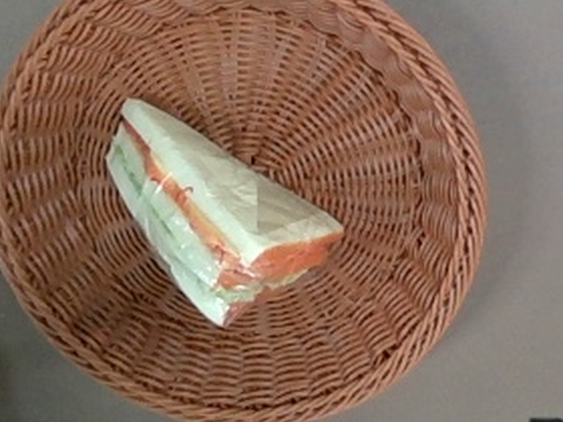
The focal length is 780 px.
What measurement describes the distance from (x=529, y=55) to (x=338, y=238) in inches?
6.48

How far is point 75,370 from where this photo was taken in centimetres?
57.8

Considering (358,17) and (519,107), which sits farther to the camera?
(519,107)

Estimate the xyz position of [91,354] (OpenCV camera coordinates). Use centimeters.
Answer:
(-11.3, 8.6, 51.3)

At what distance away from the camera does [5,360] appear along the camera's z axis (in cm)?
58.3

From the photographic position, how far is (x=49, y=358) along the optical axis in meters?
0.577

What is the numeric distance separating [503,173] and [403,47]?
0.122m

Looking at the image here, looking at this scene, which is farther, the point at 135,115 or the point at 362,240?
the point at 362,240

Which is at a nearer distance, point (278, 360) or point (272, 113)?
point (272, 113)

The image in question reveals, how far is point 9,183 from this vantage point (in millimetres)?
486

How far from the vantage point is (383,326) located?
1.632 ft

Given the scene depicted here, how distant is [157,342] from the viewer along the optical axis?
535mm

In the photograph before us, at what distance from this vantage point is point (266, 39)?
473mm

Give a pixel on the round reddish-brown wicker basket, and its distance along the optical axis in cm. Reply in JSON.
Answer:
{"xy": [370, 77], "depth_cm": 47.4}

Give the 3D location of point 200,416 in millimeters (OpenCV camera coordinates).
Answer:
(-48, 126, 515)

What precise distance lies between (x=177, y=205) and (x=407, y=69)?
14.4cm

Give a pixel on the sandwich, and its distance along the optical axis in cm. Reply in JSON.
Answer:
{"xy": [216, 214], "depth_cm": 41.1}

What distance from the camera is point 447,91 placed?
420 millimetres

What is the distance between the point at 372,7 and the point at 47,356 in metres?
0.334
